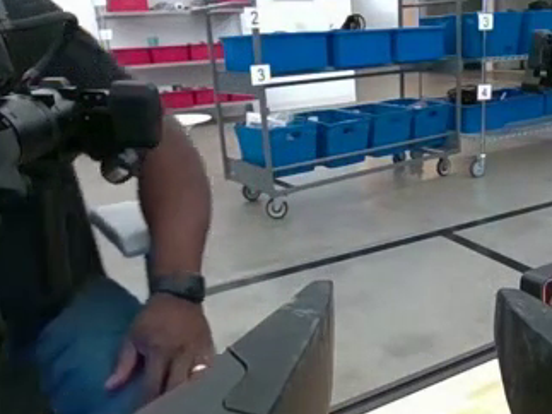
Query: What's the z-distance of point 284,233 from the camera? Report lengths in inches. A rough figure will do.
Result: approximately 110 in
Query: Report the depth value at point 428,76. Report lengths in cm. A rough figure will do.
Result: approximately 345 cm
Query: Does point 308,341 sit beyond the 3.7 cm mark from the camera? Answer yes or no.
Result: yes
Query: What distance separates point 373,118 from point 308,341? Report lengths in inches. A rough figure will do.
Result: approximately 123 in
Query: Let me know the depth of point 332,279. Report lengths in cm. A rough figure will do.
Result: approximately 228 cm
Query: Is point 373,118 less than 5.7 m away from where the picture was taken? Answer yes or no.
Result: yes
